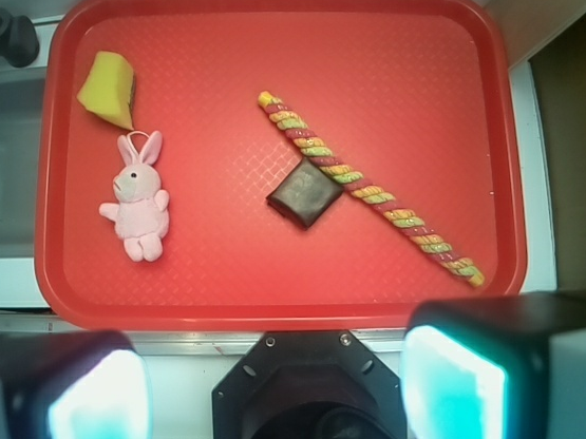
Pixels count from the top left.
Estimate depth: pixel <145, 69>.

roughly 31.5 centimeters

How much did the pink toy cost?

Can't tell from the photo.

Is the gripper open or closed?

Open.

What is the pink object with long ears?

A toy rabbit.

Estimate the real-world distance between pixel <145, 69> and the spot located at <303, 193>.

roughly 19.0 centimeters

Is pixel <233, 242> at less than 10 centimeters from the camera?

no

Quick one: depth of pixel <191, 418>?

roughly 29.2 centimeters

